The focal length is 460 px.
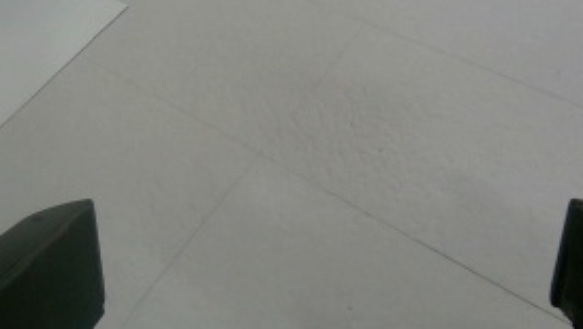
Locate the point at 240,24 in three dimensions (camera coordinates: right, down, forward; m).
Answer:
(-0.027, -0.073, 0.245)

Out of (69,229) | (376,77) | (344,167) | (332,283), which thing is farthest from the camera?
(376,77)

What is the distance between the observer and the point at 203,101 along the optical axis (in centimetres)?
22.0

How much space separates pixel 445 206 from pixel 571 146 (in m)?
0.060

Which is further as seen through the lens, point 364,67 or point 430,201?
point 364,67

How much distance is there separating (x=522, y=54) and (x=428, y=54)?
43mm

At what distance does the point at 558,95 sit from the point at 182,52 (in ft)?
0.582

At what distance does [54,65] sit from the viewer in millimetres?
242

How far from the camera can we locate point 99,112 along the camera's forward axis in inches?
8.76

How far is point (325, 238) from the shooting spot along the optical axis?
0.180m

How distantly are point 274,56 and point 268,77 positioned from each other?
14mm

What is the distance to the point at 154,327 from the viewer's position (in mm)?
167

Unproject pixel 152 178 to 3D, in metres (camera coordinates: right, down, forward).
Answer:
(-0.060, 0.006, 0.200)

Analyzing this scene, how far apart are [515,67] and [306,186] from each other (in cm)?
11.3

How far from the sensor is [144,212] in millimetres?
192

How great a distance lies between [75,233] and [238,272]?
0.100 metres

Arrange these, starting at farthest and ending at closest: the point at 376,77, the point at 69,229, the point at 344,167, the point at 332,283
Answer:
the point at 376,77 → the point at 344,167 → the point at 332,283 → the point at 69,229

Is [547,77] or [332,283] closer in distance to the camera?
[332,283]

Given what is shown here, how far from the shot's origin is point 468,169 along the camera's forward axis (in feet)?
0.624

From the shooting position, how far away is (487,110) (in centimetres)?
20.5

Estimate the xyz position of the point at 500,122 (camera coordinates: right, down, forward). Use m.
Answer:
(0.089, -0.018, 0.201)

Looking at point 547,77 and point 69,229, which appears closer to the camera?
point 69,229

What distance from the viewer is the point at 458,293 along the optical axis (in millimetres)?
165
